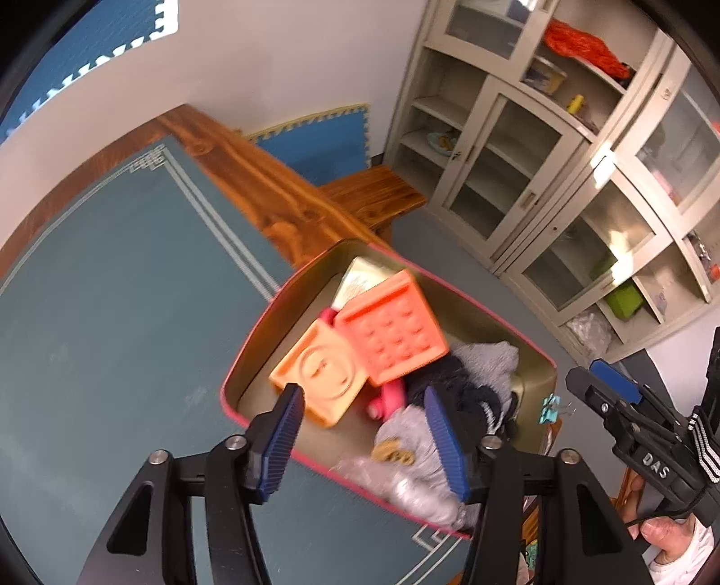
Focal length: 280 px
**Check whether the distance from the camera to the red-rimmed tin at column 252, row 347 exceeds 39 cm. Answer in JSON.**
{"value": false}

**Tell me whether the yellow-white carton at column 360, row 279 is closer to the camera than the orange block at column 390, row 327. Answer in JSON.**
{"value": false}

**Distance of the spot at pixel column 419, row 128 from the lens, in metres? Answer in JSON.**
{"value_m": 1.323}

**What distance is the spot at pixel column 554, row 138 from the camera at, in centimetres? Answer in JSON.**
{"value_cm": 92.0}

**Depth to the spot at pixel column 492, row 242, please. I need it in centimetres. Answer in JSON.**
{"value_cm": 125.3}

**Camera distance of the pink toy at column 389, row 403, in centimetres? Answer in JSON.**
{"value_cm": 19.1}

